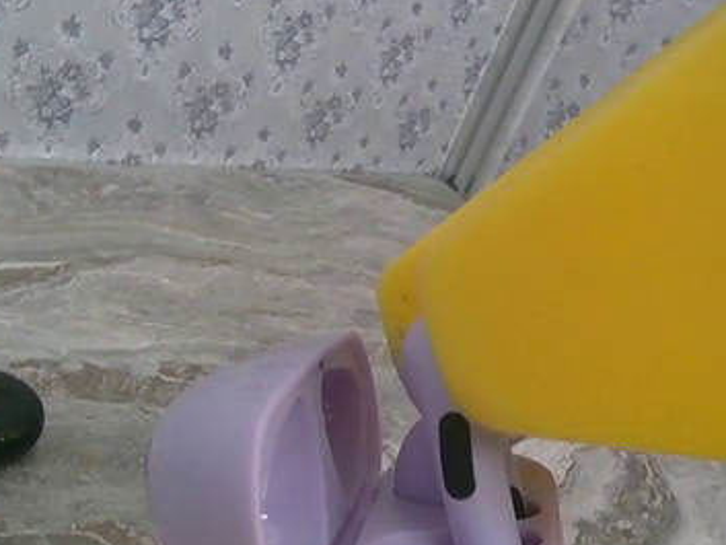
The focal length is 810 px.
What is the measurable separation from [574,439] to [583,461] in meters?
0.460

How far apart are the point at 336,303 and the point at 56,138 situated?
0.756 feet

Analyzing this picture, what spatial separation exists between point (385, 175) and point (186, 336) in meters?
0.379

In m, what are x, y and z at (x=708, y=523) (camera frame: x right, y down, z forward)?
(0.219, 0.158, 0.480)

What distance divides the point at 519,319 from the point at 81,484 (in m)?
0.324

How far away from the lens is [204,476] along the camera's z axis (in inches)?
2.46

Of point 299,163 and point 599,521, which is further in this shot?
point 299,163

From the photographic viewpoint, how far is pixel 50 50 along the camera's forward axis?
1.836 feet

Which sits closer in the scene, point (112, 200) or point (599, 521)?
point (599, 521)

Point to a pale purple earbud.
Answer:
(472, 492)

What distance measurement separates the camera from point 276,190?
2.170ft

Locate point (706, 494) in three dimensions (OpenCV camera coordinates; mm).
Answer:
(229, 147, 507)

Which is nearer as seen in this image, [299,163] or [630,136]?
[630,136]

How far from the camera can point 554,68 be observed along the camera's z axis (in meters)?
0.809

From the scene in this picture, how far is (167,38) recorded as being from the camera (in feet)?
1.982

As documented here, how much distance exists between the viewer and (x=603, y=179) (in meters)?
0.054

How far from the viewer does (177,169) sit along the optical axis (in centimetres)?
62.6

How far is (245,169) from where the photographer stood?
2.206 feet
